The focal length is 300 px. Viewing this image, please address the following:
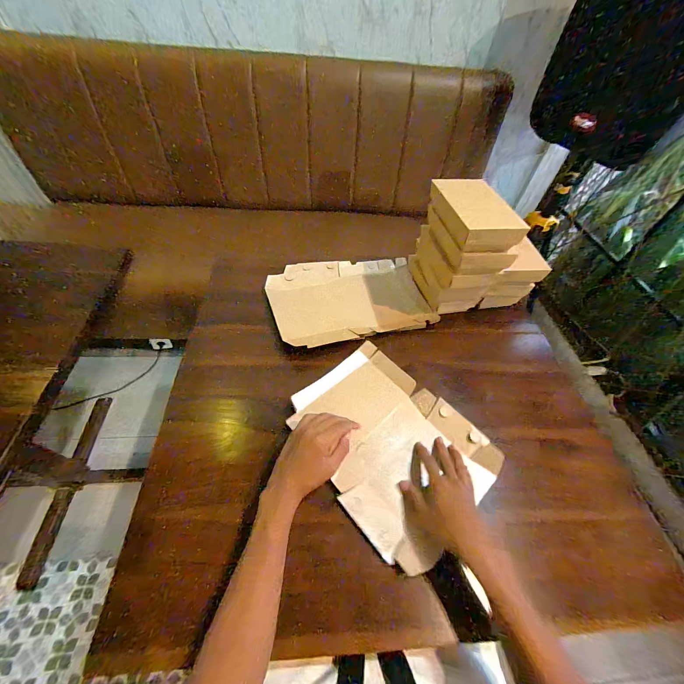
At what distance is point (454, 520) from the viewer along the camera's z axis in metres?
0.421

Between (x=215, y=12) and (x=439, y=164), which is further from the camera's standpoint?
(x=439, y=164)

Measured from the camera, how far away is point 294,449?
0.420m

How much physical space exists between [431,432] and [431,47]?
4.712 feet

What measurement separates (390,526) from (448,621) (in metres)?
0.119

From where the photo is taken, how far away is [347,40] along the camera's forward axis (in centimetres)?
114.3

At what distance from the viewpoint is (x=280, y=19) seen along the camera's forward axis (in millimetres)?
1106

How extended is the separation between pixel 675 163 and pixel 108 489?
2.527 m

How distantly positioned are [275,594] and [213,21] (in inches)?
65.53

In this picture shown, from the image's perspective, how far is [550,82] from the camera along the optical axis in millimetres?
1000

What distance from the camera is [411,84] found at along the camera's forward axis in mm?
1154

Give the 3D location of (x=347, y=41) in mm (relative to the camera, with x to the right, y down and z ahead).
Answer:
(19, -1141, 1144)

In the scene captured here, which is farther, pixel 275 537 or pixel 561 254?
pixel 561 254

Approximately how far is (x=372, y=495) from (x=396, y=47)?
1544 millimetres

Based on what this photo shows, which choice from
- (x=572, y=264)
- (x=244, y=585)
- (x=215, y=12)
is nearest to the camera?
(x=244, y=585)

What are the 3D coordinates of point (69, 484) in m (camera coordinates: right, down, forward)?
(-0.928, 0.486, 1.028)

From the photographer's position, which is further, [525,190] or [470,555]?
[525,190]

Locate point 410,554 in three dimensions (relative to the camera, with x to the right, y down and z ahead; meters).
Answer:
(0.095, 0.293, 0.416)

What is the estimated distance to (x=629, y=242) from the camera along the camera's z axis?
1.406m

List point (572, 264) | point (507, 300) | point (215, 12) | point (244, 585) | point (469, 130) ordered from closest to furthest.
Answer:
1. point (244, 585)
2. point (507, 300)
3. point (215, 12)
4. point (469, 130)
5. point (572, 264)

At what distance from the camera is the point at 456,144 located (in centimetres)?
133.8

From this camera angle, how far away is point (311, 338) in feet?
1.966

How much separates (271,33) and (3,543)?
2004mm
